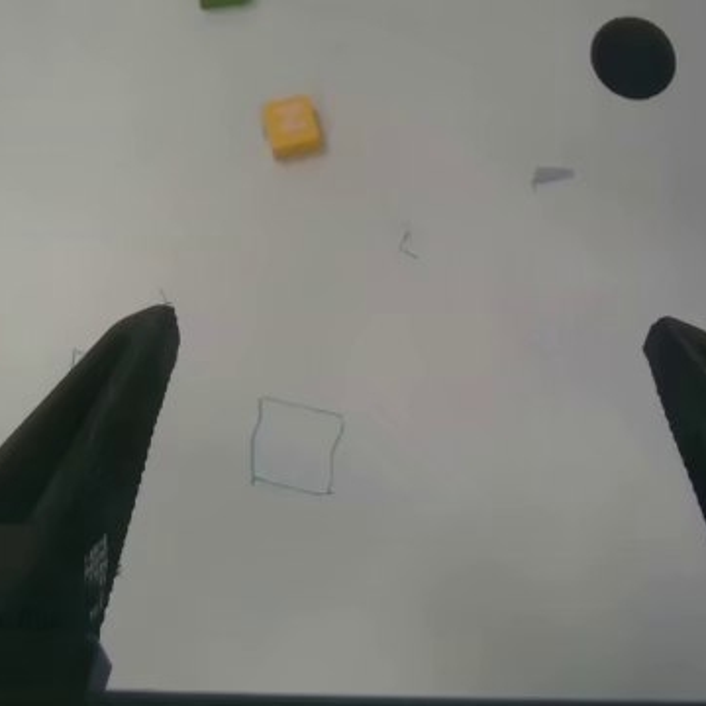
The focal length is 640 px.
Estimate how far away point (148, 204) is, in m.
0.378
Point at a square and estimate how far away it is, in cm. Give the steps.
Position in the image: (299, 430)
Endpoints: (287, 490), (303, 405)
Size in pixels = √((303 − 287)² + (490 − 405)²) = 86 px
True size ≈ 5.0 cm
Depth = focal length × true size / size in pixels = 640 × 5.0 / 86 = 37.2 cm
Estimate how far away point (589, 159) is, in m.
0.409
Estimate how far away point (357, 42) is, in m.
0.403
